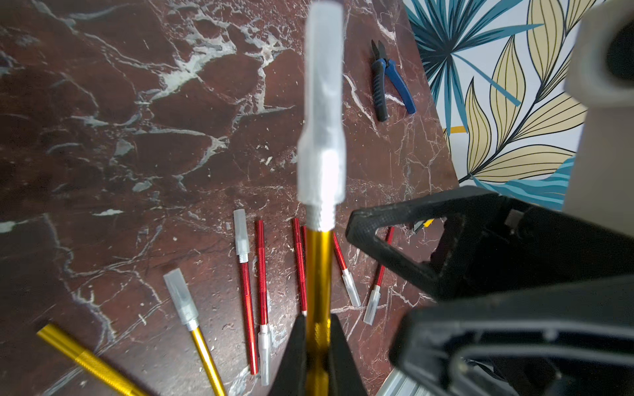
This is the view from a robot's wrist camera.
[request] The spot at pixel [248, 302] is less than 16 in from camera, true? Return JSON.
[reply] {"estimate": true}
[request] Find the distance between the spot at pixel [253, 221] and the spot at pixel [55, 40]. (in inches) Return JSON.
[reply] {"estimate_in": 7.7}
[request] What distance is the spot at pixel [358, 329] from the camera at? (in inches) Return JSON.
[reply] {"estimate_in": 11.4}
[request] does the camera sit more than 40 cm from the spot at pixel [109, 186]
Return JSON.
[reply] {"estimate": false}
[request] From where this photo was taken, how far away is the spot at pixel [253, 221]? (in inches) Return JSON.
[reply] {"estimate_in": 9.1}
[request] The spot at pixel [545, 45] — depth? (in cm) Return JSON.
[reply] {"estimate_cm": 43.6}
